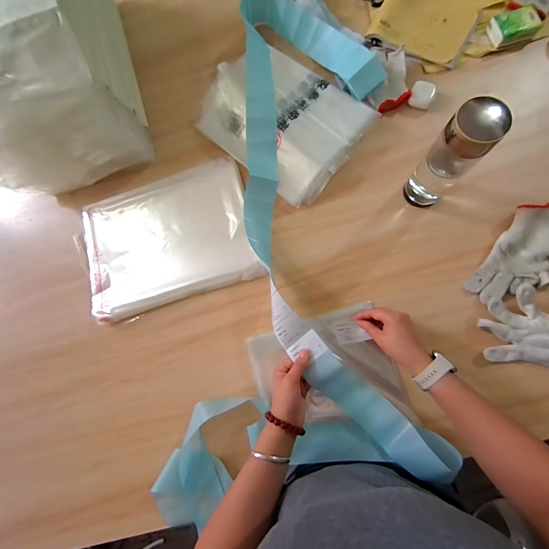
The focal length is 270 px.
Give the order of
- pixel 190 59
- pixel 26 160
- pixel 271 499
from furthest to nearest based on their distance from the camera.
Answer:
pixel 190 59 → pixel 26 160 → pixel 271 499

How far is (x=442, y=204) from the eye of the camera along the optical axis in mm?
496

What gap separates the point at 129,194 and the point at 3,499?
0.65 meters

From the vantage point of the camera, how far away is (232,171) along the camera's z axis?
0.55m

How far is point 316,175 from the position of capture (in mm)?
508

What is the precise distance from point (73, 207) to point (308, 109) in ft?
1.79

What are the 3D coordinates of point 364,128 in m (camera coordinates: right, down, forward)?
(0.170, -0.277, 0.506)

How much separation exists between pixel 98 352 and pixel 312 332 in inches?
18.04

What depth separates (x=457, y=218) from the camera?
0.49 meters

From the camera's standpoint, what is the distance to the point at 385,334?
16.34 inches

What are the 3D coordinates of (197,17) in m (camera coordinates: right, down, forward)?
(-0.173, -0.575, 0.598)

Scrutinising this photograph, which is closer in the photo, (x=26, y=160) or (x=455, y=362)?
(x=455, y=362)

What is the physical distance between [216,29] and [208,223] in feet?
1.49

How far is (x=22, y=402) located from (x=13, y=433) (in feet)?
0.20

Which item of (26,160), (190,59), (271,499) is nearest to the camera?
(271,499)

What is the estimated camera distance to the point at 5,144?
0.46 meters

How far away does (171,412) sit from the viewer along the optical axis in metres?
0.51

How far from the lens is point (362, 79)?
19.51 inches

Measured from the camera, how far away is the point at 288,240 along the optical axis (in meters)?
0.51

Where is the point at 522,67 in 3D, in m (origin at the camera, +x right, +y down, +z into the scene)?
(0.473, -0.395, 0.510)

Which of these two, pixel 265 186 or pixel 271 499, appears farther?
pixel 265 186

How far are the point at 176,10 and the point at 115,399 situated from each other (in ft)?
2.79

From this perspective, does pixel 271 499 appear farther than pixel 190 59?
No
